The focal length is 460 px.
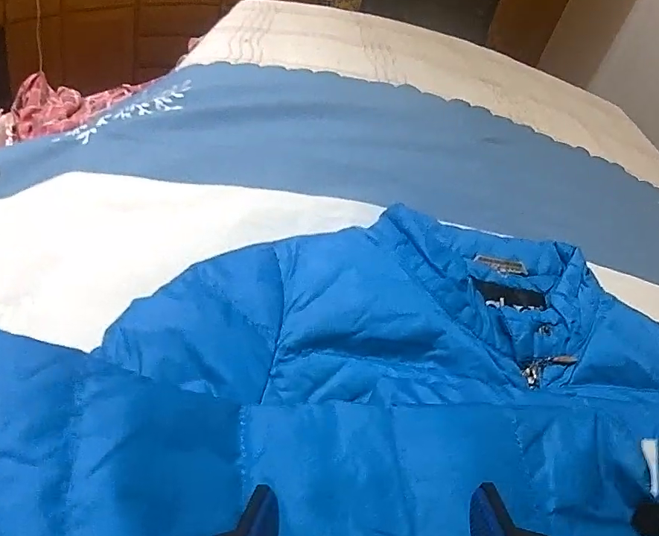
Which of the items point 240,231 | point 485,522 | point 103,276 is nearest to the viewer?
point 485,522

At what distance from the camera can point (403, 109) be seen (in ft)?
1.756

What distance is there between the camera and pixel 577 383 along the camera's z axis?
0.907 ft

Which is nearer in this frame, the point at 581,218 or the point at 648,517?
the point at 648,517

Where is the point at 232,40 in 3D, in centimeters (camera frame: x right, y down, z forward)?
(-15.4, -36.0, 64.1)

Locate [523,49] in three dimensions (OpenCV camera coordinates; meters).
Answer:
(1.049, -1.332, 2.279)

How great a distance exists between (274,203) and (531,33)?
8.380ft

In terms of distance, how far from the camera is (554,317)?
12.11 inches

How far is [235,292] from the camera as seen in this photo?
0.839 ft

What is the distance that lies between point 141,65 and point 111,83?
0.167m

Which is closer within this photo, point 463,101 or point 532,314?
point 532,314

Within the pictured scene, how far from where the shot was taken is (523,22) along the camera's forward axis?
2.162m

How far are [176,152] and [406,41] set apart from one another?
604 mm

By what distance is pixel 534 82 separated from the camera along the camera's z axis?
0.854 metres

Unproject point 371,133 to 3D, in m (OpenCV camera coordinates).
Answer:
(0.040, -0.142, 0.465)

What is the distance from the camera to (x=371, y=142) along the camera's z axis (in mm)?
451

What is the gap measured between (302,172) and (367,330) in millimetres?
182

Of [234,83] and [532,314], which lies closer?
[532,314]

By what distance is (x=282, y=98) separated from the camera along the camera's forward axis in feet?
1.607

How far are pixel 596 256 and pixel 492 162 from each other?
0.514 feet

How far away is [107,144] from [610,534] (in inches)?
18.69

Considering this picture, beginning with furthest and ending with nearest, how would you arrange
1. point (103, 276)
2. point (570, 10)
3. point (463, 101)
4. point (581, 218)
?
1. point (570, 10)
2. point (463, 101)
3. point (581, 218)
4. point (103, 276)

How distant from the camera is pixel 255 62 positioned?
0.576 metres
